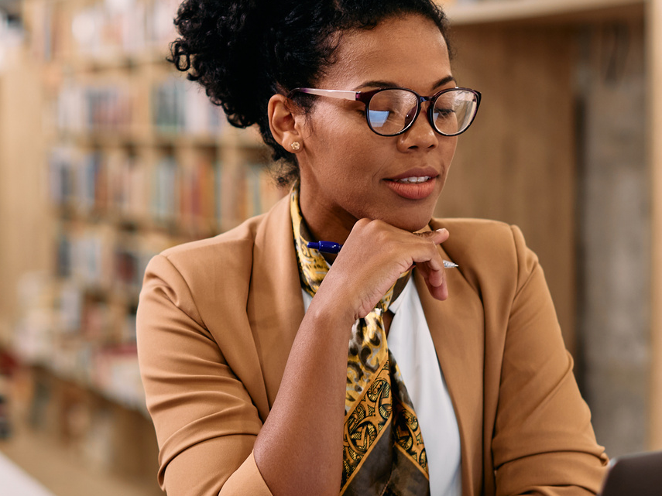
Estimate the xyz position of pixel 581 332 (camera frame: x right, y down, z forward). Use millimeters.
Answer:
(812, 275, 4597)

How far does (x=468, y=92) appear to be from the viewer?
5.64 ft

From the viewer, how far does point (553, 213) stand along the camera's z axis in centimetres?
454

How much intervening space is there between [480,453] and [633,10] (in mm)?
2312

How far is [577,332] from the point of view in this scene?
4.61 metres

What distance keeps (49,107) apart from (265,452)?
7.38 meters

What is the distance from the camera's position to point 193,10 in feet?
6.31

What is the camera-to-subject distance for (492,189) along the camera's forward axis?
4451 millimetres

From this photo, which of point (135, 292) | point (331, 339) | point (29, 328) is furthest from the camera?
point (29, 328)

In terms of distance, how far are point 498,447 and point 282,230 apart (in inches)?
15.8

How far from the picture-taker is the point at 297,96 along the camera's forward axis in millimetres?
1784

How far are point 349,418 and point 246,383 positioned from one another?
14 cm

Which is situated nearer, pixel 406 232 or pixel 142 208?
pixel 406 232

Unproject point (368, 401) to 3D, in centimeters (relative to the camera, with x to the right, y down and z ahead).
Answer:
(5, 19, 175)

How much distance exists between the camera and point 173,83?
6.51m

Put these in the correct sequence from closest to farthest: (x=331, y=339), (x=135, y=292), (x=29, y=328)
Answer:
(x=331, y=339) < (x=135, y=292) < (x=29, y=328)

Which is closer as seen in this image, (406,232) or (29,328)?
(406,232)

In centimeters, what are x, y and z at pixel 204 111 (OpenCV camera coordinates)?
(-55, -59, 613)

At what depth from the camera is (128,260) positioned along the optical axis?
7.05m

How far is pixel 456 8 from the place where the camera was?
4.18m

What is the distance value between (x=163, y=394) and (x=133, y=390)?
5012mm

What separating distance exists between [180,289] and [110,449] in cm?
581

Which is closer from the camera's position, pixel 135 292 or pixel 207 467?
pixel 207 467
